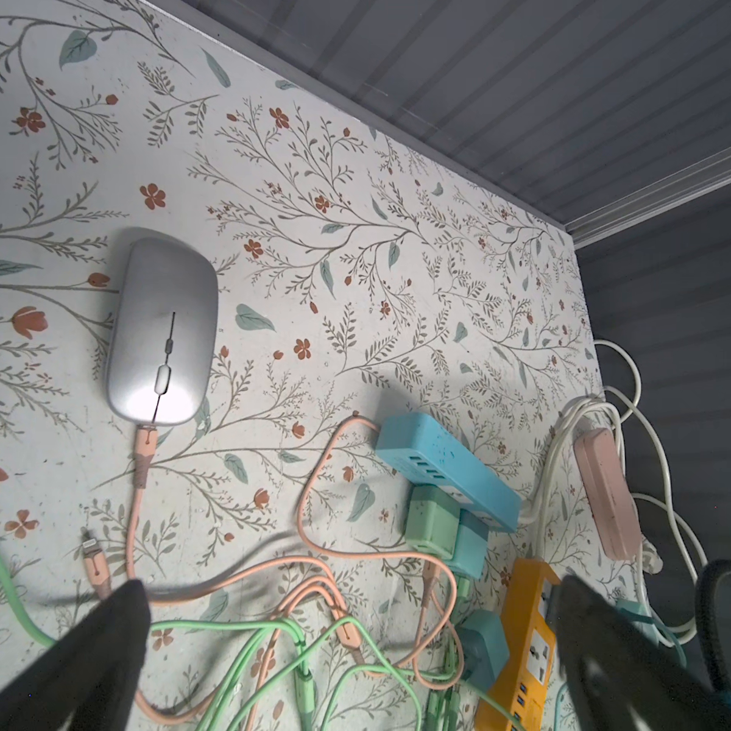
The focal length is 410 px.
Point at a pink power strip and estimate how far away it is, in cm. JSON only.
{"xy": [599, 463], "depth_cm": 56.3}
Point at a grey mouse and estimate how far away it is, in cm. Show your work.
Pixel: (168, 310)
Endpoints: (149, 423), (179, 241)
Span in pixels = sqrt((179 - 149)**2 + (423 - 241)**2) = 184 px
Actual span ~ 10.9 cm
Depth = focal length * actual span / span in pixels = 410 * 10.9 / 184 = 24.3 cm
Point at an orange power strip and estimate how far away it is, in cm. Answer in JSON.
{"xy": [517, 691], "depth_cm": 35.8}
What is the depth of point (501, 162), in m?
0.59
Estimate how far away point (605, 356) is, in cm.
74.3
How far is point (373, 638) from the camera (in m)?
0.31
